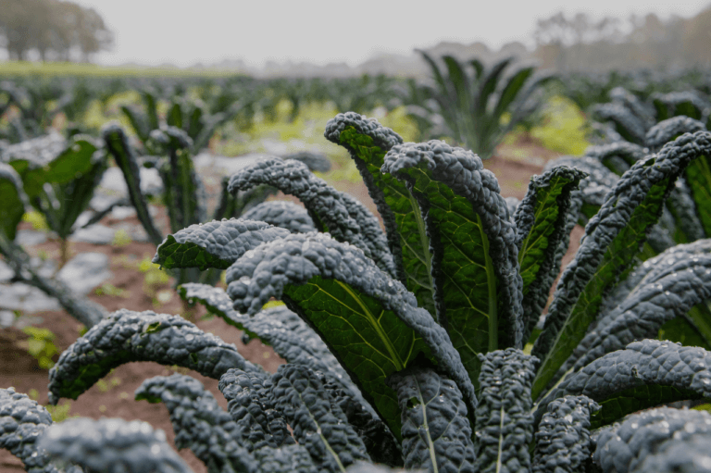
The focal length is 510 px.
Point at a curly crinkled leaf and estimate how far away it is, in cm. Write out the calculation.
Location: (347, 311)
Endpoints: (253, 250), (475, 398)
Size in the image = √((475 - 253)² + (398 - 250)²) = 267 px
Real size ≈ 24.0 cm
Distance = focal length × real size / size in the image = 510 × 24.0 / 267 = 45.8 cm
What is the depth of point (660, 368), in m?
0.452
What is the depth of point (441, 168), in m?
0.427
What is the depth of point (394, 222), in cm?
53.8
